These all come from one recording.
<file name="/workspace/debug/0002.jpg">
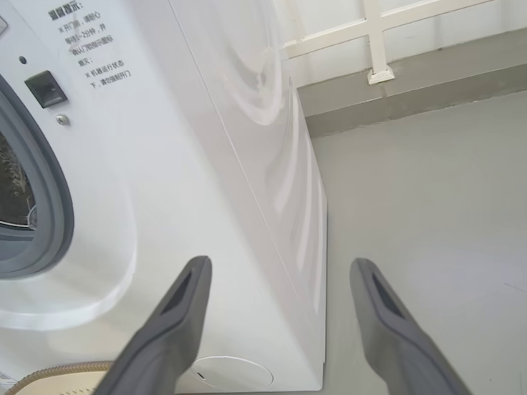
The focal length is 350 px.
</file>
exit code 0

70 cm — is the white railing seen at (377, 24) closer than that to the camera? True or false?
false
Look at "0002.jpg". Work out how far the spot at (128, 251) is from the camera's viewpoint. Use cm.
32.4 cm
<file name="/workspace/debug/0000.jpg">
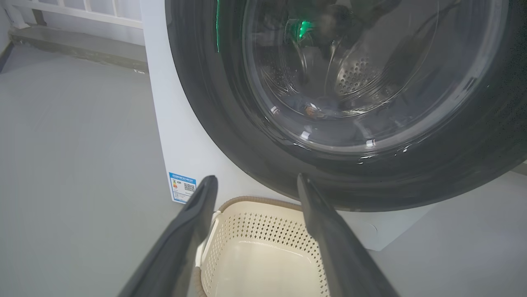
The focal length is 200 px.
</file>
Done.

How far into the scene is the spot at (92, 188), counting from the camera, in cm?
55.5 cm
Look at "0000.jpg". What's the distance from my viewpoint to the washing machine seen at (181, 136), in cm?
40.0 cm
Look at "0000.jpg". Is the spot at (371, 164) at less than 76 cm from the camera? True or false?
true
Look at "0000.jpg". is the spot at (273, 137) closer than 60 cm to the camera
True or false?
true
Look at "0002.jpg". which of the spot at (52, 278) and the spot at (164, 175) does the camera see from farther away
the spot at (52, 278)
